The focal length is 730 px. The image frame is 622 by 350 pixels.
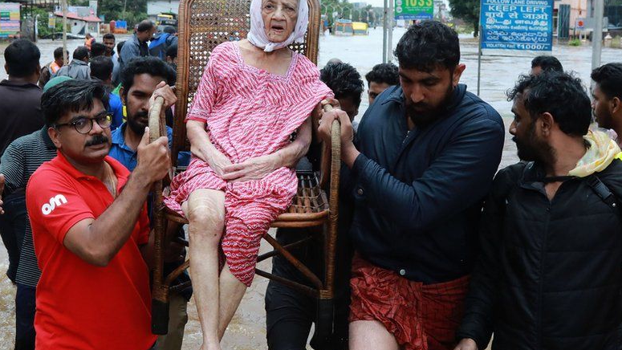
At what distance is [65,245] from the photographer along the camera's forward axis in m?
2.46

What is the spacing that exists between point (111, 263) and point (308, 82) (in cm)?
112

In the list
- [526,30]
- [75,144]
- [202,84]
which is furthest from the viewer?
[526,30]

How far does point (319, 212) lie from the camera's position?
9.14ft

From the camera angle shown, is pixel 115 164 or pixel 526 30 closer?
pixel 115 164

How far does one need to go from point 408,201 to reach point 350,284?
542 mm

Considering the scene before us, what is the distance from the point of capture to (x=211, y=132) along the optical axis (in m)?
2.99

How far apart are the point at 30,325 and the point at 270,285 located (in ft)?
5.86

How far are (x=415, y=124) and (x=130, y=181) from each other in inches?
41.4

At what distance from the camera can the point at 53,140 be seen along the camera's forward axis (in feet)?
8.73

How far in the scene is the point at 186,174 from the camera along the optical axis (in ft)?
9.51

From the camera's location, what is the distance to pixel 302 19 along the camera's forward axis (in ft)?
10.3

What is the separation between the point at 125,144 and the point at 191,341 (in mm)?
1856

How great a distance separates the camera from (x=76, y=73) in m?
8.63

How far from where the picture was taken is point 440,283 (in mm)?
2754

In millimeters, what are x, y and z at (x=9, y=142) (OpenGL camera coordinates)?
(-2005, 217, -4894)

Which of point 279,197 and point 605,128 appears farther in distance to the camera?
point 605,128

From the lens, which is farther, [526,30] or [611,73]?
[526,30]

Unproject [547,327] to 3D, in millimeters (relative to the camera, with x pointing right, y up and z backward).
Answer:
(782, -502, -2409)

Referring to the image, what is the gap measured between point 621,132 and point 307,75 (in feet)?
4.85

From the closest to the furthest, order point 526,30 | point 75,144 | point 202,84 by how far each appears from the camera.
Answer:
point 75,144, point 202,84, point 526,30

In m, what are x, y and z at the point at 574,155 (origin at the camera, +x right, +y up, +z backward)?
(0.89, 0.07, -2.44)

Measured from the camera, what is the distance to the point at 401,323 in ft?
8.90
